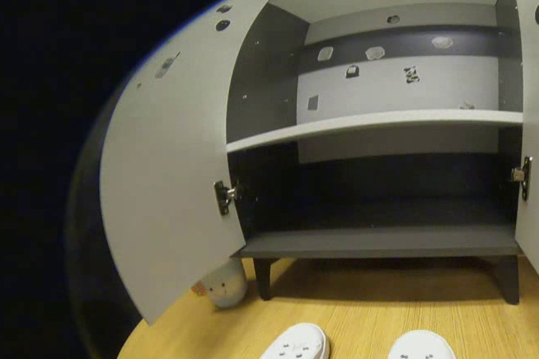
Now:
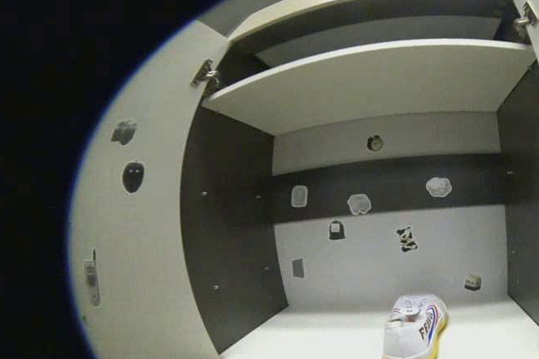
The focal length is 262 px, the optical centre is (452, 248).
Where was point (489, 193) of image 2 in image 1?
[485, 49]
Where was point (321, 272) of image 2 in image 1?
[331, 104]
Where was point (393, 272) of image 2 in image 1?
[396, 98]
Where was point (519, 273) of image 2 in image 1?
[504, 97]
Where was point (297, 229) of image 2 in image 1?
[318, 75]
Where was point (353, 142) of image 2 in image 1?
[376, 19]
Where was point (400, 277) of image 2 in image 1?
[401, 101]
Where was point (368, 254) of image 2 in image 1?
[376, 87]
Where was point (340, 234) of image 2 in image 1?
[355, 73]
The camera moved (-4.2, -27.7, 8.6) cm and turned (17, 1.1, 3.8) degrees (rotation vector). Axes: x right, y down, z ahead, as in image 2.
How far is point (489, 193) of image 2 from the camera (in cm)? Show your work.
In image 1: (485, 49)
Lens distortion: too large to triangulate
Depth ≈ 54.3 cm
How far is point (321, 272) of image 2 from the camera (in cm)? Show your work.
In image 1: (331, 104)
Lens distortion: too large to triangulate
Depth ≈ 51.4 cm
